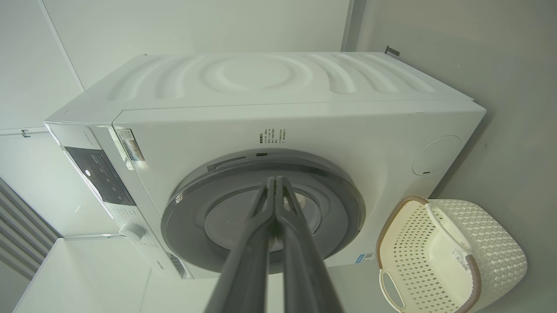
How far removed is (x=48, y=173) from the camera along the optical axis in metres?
1.06

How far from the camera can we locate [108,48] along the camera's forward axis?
2.548 ft

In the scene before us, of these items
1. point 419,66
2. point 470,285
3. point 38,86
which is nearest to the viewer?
point 470,285

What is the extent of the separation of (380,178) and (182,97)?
17.59 inches

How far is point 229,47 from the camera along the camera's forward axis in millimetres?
831

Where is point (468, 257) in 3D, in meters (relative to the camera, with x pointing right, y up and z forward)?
(0.310, -0.167, 0.335)

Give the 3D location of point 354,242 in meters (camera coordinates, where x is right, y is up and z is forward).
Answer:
(0.237, -0.272, 0.662)

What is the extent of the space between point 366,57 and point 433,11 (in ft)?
0.66

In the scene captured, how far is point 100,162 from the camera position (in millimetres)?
367

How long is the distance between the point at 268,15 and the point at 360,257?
93.3 centimetres

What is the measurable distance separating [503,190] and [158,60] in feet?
2.77

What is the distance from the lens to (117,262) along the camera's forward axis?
1.28 m

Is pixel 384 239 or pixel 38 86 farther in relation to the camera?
pixel 38 86

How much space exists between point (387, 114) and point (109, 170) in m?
0.51

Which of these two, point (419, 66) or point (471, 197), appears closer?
point (471, 197)

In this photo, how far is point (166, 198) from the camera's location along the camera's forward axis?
1.443ft

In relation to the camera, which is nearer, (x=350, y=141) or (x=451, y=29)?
(x=350, y=141)

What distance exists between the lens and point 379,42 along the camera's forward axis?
0.80m

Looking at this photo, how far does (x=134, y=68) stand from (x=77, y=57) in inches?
20.03

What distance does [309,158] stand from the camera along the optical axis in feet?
1.30

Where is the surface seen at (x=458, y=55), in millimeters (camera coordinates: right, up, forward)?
(436, 239, 502)

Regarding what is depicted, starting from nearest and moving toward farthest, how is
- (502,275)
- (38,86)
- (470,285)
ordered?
(502,275)
(470,285)
(38,86)

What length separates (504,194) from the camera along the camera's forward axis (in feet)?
1.34
